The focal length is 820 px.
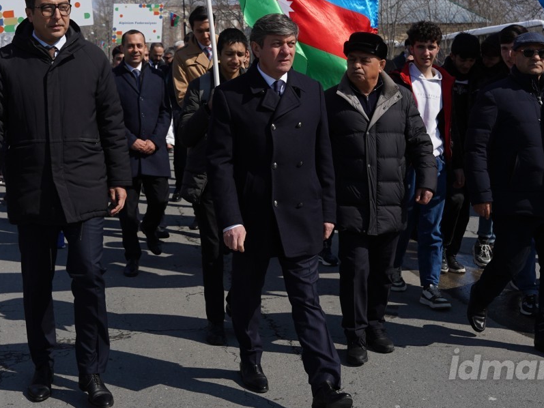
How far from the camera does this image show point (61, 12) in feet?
13.3

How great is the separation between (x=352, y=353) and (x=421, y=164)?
4.16ft

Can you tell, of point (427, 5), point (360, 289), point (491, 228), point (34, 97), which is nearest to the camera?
point (34, 97)

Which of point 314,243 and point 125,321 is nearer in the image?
point 314,243

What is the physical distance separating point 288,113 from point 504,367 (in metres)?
2.06

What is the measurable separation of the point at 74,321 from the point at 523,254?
2.78 meters

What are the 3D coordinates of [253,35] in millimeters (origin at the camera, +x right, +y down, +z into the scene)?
(-97, -899, 4322)

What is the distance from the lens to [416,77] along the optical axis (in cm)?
635

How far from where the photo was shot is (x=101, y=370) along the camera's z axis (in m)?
4.30

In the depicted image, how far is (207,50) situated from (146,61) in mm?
756

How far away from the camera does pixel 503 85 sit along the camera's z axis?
5.37 metres

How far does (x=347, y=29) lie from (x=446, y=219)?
1.92 m

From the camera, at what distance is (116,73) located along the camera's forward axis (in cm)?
779

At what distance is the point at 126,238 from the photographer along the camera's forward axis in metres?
7.01

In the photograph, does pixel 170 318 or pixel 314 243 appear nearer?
pixel 314 243

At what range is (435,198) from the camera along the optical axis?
6423 mm

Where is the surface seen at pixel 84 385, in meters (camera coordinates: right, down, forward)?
(-0.97, 0.94, 4.25)

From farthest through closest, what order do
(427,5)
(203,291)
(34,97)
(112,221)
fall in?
(427,5) → (112,221) → (203,291) → (34,97)

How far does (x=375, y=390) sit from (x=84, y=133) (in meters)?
2.09

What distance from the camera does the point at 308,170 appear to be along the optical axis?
4344 millimetres

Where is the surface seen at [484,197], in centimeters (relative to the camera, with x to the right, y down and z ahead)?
(129, -6, 537)

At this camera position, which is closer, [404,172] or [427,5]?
[404,172]

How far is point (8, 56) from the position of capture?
4.01 m
